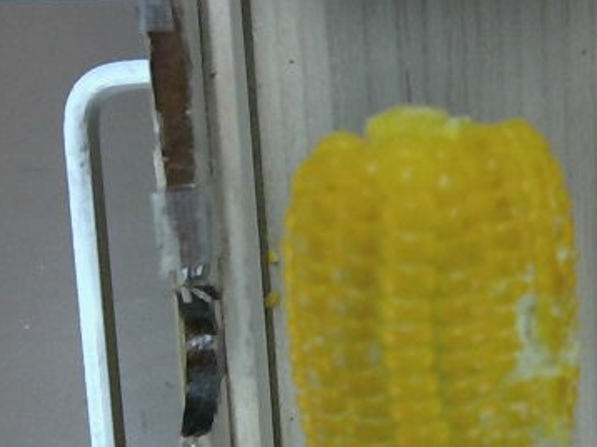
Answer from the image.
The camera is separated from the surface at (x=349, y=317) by 119 mm.
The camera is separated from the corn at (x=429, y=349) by 116 mm.
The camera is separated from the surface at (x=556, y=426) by 119 mm.
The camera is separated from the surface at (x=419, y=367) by 116 mm.
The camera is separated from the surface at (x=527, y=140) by 124 mm.
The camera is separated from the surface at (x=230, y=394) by 225 mm.
